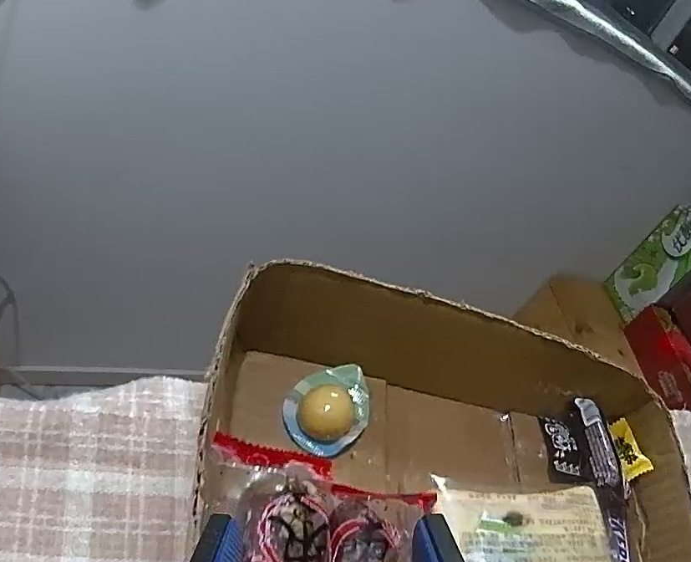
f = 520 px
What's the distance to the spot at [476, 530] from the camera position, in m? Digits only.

0.194

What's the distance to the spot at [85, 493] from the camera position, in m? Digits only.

0.179

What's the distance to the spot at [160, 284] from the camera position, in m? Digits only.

0.742

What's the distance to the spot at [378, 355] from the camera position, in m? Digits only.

0.257

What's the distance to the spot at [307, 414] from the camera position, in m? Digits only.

0.222

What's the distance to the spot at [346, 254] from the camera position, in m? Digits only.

0.773

